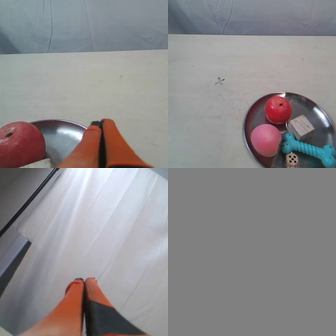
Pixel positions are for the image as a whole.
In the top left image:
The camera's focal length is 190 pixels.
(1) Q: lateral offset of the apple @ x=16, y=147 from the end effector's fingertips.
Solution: Something like 11.4 centimetres left.
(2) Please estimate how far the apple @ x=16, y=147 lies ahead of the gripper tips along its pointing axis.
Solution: About 11.2 centimetres.
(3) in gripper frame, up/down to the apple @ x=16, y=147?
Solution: 9.8 centimetres down in the tool frame.
